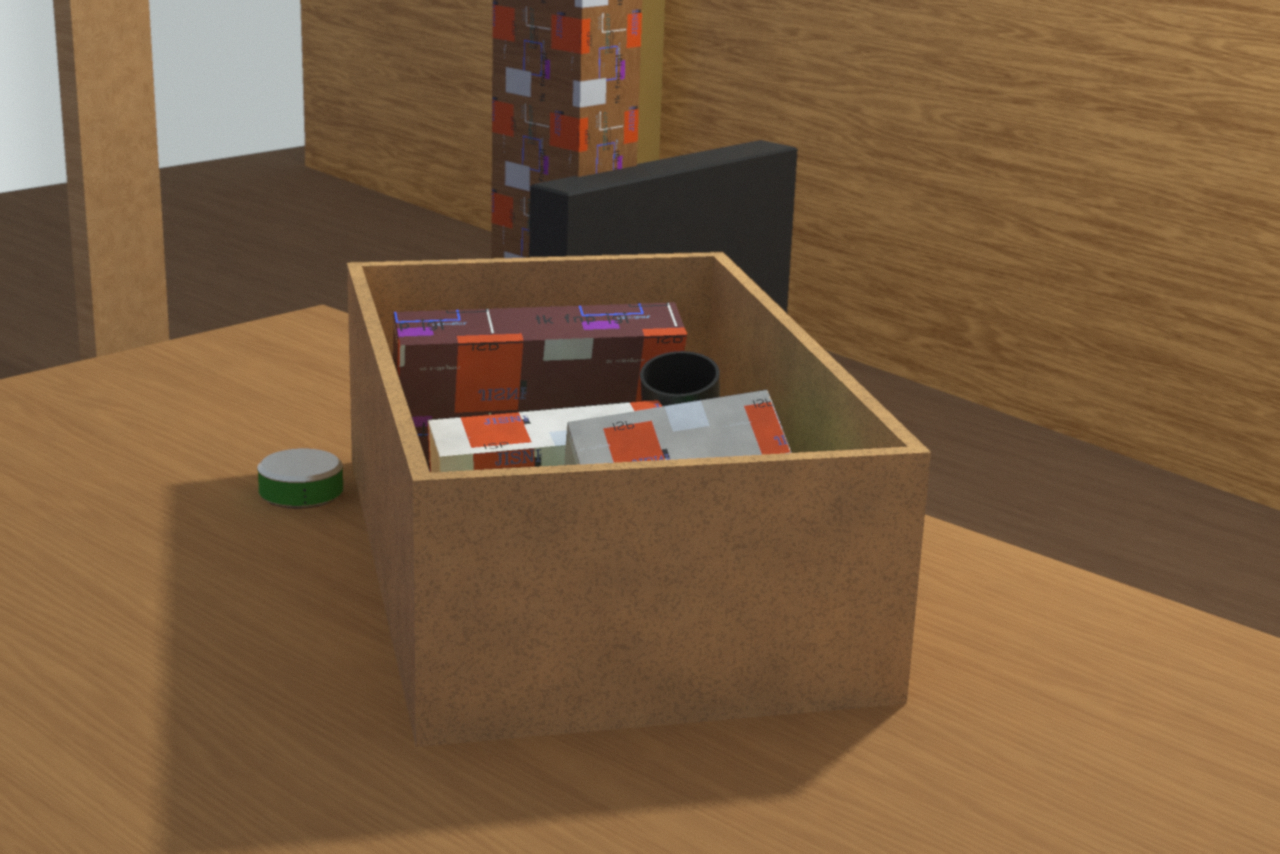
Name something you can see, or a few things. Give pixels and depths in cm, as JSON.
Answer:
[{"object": "can", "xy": [300, 478], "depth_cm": 180.0}]

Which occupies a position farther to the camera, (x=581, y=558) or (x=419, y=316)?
(x=419, y=316)

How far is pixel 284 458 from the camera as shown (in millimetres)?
1845

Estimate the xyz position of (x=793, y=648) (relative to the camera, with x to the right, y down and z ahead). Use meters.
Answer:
(0.122, 0.175, 1.435)

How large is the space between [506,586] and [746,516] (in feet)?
0.624

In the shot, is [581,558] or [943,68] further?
[943,68]

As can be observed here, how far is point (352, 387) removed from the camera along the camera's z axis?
73.62 inches

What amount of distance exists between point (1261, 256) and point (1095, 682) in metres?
2.513

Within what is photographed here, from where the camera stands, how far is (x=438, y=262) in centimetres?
187.2

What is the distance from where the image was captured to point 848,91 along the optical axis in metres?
4.585

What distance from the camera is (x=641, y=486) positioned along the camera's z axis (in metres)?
1.356

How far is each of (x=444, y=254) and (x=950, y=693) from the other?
4276 mm

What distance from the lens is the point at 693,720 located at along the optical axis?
1437 mm

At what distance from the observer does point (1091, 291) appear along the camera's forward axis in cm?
413.9

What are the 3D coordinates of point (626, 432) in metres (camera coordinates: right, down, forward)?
(-0.011, 0.004, 1.481)

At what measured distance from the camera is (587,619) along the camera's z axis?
54.50 inches

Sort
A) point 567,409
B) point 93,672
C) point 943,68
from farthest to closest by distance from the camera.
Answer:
point 943,68 → point 567,409 → point 93,672

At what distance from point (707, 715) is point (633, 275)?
24.49 inches
